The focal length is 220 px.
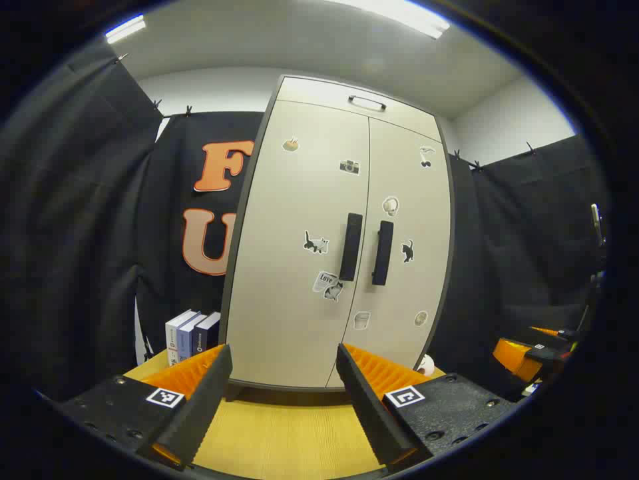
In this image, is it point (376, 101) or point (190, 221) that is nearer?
point (376, 101)

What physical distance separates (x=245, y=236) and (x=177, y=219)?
0.76m

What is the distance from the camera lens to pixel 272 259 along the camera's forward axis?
1.452 feet

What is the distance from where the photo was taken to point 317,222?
46.7cm

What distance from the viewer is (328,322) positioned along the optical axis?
1.498 ft

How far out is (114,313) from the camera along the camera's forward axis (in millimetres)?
642

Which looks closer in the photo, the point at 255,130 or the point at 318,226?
the point at 318,226

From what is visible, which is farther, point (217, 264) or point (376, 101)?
point (217, 264)

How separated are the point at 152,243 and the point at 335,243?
3.242 ft

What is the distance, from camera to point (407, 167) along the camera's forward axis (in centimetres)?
52.5

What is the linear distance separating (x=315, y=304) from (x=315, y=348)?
0.427ft

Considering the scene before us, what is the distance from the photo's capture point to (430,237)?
51.8 cm

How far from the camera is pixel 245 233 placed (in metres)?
0.43

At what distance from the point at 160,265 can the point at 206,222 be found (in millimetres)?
378

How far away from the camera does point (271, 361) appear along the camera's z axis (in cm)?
42.8

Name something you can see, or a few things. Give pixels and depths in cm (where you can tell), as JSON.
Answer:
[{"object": "matching handle", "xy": [382, 253], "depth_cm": 45.5}, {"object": "black vertical handle", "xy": [351, 246], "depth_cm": 43.5}, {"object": "beige double-door shoe cabinet", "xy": [294, 280], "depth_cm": 44.9}, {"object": "wooden table", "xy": [287, 433]}]

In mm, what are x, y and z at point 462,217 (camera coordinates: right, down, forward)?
(814, -145, 1001)

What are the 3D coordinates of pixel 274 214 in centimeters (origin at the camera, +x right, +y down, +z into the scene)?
(-9.6, -6.3, 45.0)
